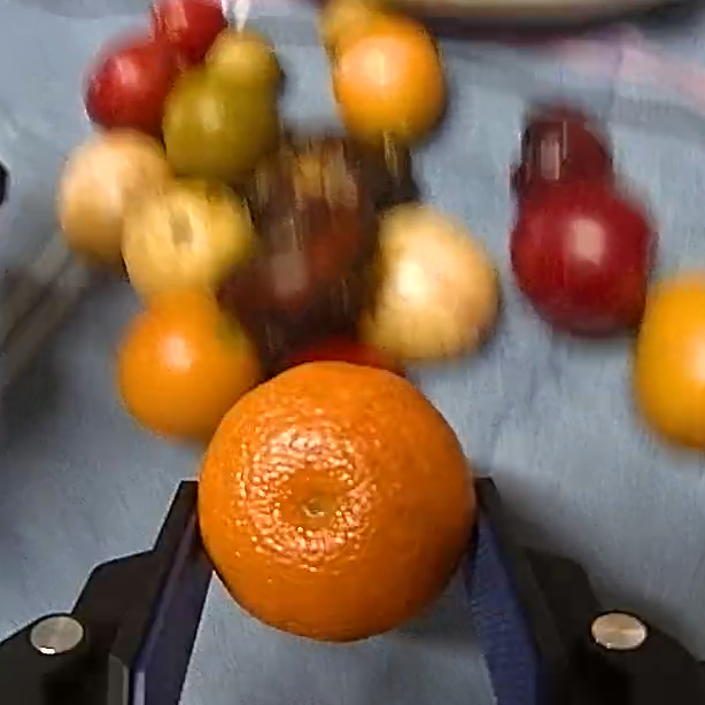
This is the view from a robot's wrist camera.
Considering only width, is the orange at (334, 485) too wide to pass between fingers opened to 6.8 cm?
no
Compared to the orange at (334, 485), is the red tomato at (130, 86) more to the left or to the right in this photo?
left
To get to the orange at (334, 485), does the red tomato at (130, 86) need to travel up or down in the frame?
down
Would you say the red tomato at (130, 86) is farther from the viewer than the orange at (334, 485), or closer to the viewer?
farther
